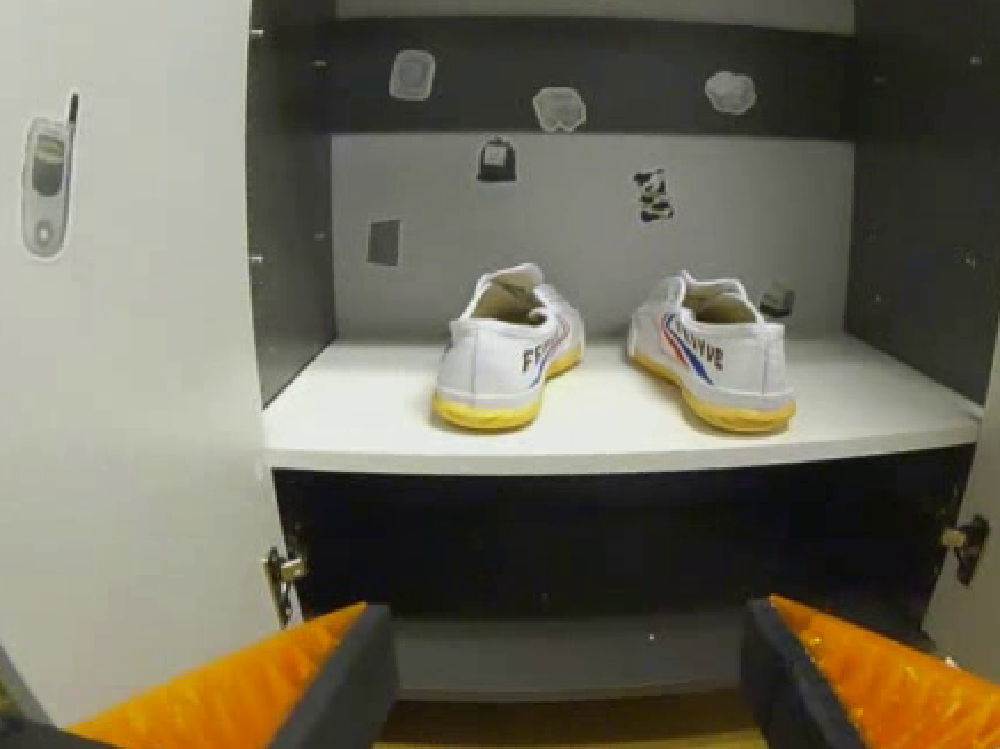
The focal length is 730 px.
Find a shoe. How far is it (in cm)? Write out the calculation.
Location: (513, 335)
Edge pixels: (454, 320), (546, 380)
Span in the image = √((546 − 454)² + (380 − 320)²) = 110 px
Real span ≈ 7.0 cm
Distance = focal length × real span ÷ span in the image = 730 × 7.0 ÷ 110 = 46.5 cm
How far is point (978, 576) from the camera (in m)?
0.374
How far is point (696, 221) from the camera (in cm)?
67.6
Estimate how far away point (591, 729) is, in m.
0.475
